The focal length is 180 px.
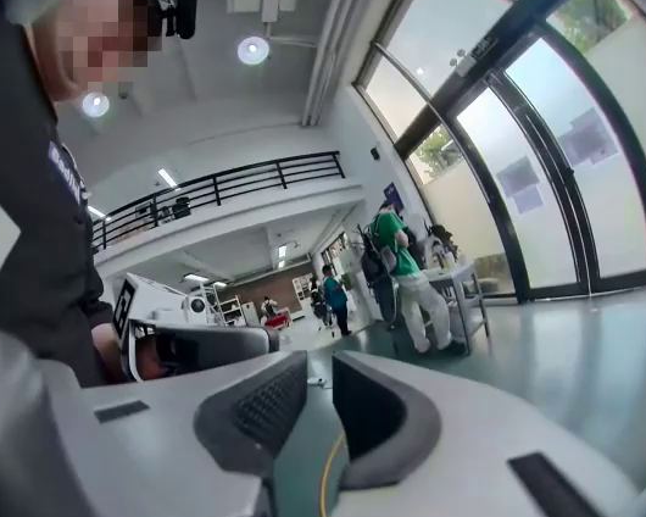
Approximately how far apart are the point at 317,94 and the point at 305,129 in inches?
37.45

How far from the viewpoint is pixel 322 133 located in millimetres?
4154

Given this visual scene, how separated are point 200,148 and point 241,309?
4.777 metres

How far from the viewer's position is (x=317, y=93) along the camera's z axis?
10.581ft

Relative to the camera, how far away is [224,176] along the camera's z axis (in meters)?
3.304

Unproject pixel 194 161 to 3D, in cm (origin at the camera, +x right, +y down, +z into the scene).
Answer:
(-287.4, -220.2, 334.5)

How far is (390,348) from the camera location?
86.98 inches

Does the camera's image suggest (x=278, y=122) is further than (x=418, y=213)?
Yes

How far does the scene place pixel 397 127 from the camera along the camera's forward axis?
2668mm

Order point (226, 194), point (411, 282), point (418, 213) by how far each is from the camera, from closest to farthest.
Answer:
point (411, 282)
point (418, 213)
point (226, 194)

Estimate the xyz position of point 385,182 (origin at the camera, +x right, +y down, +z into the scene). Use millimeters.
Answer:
(1068, -1292, 2924)

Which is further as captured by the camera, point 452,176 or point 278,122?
point 278,122

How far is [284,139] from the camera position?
3887 mm

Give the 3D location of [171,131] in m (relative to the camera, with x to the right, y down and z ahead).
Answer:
(-3.510, -3.008, 3.025)

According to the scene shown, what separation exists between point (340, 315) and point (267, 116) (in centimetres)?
495.4

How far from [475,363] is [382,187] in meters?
2.851

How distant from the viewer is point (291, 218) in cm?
337.5

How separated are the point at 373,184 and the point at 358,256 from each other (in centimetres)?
143.1

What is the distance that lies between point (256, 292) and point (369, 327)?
3884 mm

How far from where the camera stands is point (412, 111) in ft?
7.463

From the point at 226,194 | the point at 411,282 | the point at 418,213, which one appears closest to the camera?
the point at 411,282

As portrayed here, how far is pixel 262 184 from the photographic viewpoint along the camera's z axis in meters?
3.450

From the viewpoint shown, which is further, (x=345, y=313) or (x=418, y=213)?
(x=345, y=313)
